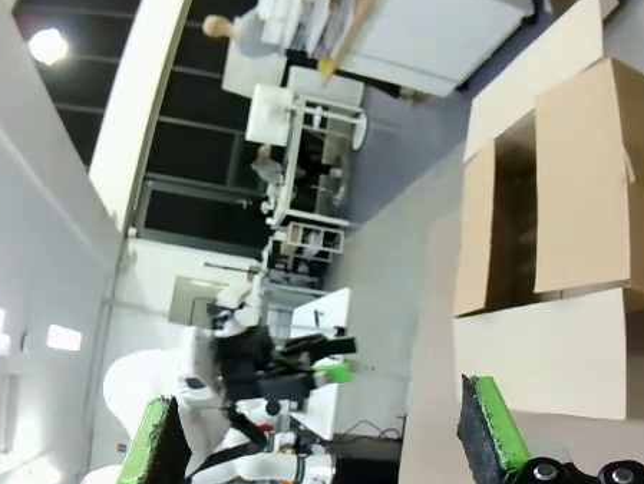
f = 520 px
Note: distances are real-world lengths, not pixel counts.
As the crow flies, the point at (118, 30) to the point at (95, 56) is 0.41 m.
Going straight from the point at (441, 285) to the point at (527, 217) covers 0.35 m.
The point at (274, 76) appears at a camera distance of 4.53 m.
